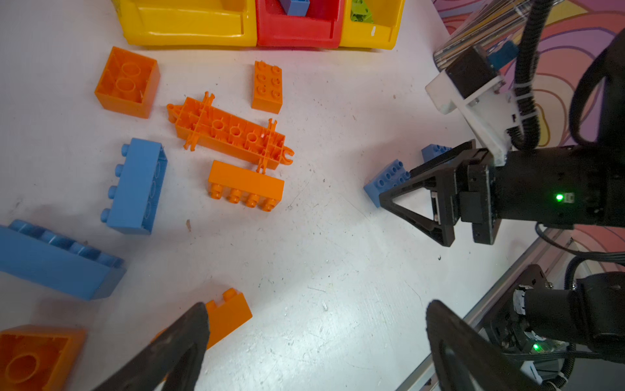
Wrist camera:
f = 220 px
A rangefinder aimed at the orange brick located at column 131, row 76 accidentally measured the long blue brick located at column 394, row 175 instead. Is the resulting reading for the orange brick located at column 131, row 76 too high or too low?
Too high
Does moving the orange brick located at column 131, row 76 to the image centre require increasing its x-coordinate?
Yes
For the orange brick located at column 131, row 76 to come late in a sideways sweep across the picture, which side should the sweep start on, left or right?
Right
If you crop this photo a little at a time from the bottom edge, which of the orange brick located at column 131, row 76 or the long blue brick located at column 394, row 175 gets cut off first?
The long blue brick
If the camera faces along -z, as in OpenGL, which would have the larger z coordinate, the orange brick located at column 131, row 76 or the long blue brick located at column 394, row 175?
The orange brick
Which direction, right or left, in the camera's frame, would you tell someone to slide the long blue brick located at column 394, row 175 so it sits level with the gripper side to side?
Left
